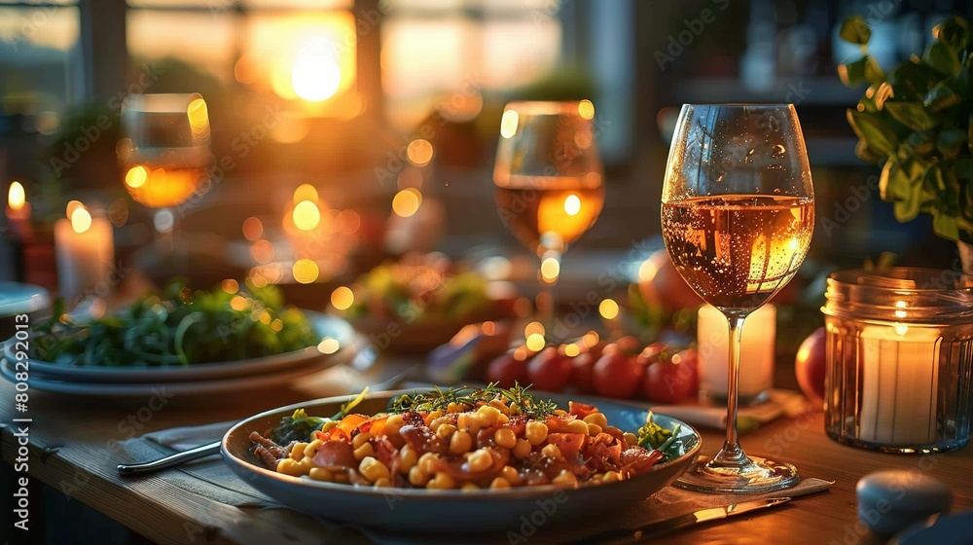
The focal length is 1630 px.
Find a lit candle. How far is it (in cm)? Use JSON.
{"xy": [898, 384], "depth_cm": 101.5}
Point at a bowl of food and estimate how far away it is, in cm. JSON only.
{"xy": [459, 459], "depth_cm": 85.3}
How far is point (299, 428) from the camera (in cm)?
96.5
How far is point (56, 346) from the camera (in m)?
1.207
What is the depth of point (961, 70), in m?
1.026
